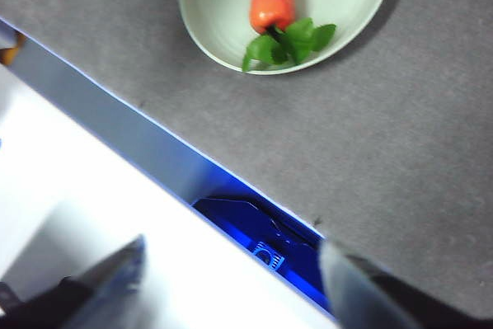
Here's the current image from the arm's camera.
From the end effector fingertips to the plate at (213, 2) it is 13.1 in.
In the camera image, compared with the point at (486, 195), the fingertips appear lower.
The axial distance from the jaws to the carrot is 9.7 in.
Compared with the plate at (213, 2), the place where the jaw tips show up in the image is lower.
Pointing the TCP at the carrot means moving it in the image up.
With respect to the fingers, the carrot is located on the right.
